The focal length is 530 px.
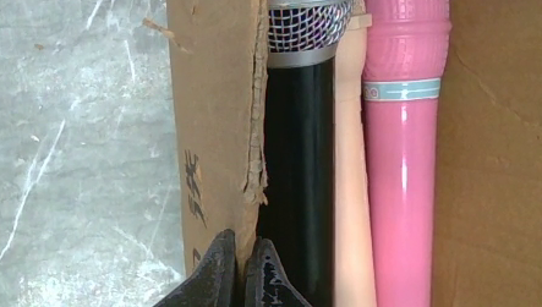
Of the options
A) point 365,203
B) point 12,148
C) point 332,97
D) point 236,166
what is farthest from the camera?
point 12,148

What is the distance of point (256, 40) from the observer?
0.123 meters

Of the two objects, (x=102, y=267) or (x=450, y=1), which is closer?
(x=450, y=1)

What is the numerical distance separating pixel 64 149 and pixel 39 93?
31 mm

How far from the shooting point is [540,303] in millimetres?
227

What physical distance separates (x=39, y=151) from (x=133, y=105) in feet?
0.178

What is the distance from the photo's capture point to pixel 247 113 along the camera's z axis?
0.128 metres

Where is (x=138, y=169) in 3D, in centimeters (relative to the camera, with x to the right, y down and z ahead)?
(-7.1, 0.9, 28.2)

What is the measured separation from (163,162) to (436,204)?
0.147m

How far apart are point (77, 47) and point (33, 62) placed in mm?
24

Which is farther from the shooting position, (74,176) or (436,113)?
(74,176)

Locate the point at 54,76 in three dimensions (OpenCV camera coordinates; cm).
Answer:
(-11.1, -3.9, 27.2)

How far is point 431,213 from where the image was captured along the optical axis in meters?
0.262

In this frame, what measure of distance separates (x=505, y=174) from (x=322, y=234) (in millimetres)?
93

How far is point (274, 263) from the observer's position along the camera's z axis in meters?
0.116

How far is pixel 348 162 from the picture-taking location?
235 mm

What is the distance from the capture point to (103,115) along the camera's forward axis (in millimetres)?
277

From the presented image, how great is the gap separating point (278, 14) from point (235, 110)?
0.048m

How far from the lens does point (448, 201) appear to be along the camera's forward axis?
0.270m

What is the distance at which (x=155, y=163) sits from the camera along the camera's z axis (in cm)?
28.4

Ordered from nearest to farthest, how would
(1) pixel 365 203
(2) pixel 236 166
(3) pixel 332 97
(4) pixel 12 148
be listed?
(2) pixel 236 166 < (3) pixel 332 97 < (1) pixel 365 203 < (4) pixel 12 148

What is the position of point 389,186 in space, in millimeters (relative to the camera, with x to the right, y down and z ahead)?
(57, 16, 252)

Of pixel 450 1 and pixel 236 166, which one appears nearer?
pixel 236 166
